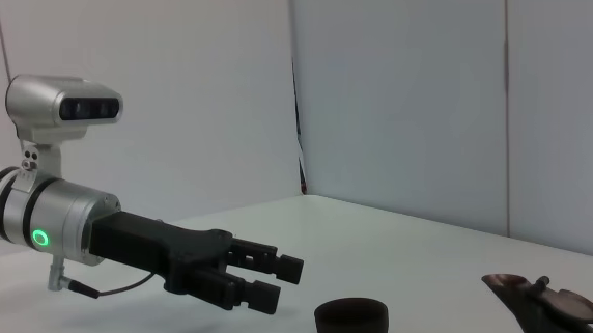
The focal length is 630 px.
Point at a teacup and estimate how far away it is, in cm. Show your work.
Location: (353, 327)
Endpoints: (316, 327), (388, 327)
Apparent size = 388 − 316 = 72 px
Real size ≈ 4.9 cm
Distance = focal length × real size ÷ apparent size = 630 × 4.9 ÷ 72 = 42.9 cm
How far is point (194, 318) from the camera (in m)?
0.53
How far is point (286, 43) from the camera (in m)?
0.94
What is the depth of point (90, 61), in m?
0.80
